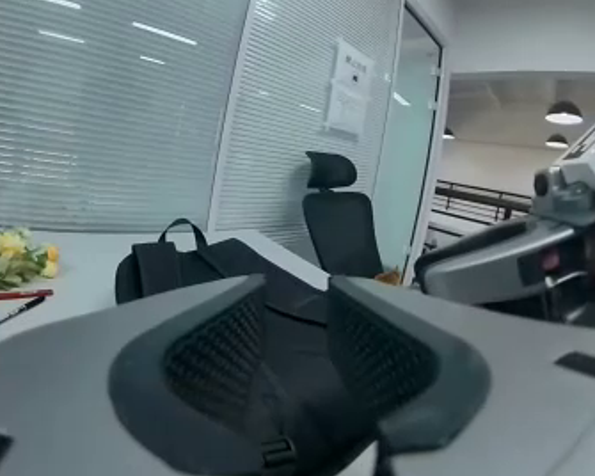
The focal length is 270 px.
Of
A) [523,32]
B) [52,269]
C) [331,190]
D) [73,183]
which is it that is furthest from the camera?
[523,32]

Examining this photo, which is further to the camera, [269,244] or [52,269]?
[269,244]

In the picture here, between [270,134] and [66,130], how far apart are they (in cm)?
75.0

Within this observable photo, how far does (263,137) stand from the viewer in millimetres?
1039

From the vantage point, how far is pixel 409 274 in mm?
2478

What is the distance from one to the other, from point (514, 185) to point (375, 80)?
140.63 inches

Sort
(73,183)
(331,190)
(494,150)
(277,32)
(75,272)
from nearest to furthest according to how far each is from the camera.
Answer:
(75,272)
(73,183)
(277,32)
(331,190)
(494,150)

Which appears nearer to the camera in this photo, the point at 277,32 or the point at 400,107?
the point at 277,32

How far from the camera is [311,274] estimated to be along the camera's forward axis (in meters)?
0.85

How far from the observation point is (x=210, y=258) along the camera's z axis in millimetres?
541

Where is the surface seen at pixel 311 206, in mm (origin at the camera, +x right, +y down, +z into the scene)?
(56, -118, 1044)

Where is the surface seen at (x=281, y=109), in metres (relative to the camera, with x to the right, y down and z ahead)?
(-0.068, -0.541, 1.041)

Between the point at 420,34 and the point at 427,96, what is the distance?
0.55 metres

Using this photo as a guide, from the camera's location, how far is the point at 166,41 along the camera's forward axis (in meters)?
0.65

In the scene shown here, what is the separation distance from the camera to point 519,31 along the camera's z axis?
1.55 metres

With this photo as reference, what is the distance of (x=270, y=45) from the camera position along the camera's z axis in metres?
0.89

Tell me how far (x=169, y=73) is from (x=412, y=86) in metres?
1.85

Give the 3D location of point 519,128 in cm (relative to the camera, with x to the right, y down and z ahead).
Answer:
(353.2, -145.0, 327.4)

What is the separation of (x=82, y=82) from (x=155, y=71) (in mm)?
230

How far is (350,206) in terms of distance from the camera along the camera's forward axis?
124.8 cm

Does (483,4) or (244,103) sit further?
(483,4)

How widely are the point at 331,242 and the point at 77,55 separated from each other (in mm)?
1093

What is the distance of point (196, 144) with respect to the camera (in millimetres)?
868
